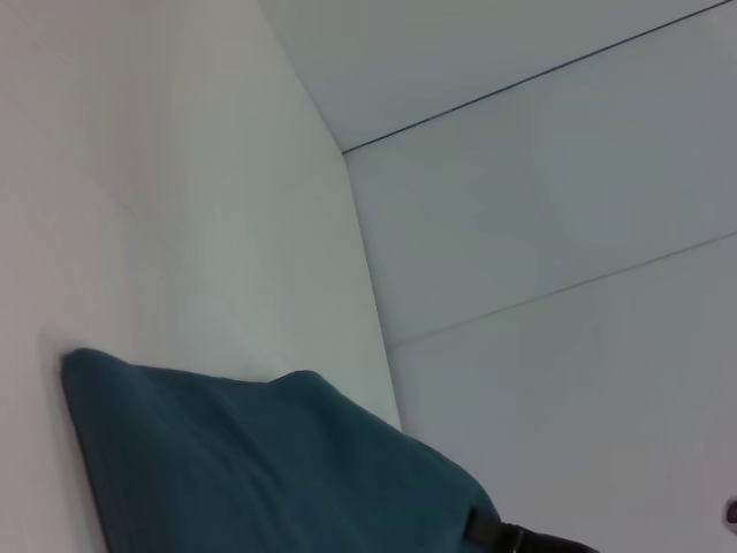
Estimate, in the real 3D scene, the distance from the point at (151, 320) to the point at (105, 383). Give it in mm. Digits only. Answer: 87
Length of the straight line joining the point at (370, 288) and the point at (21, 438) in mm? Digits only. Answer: 815
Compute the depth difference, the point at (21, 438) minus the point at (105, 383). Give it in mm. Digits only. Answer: -41
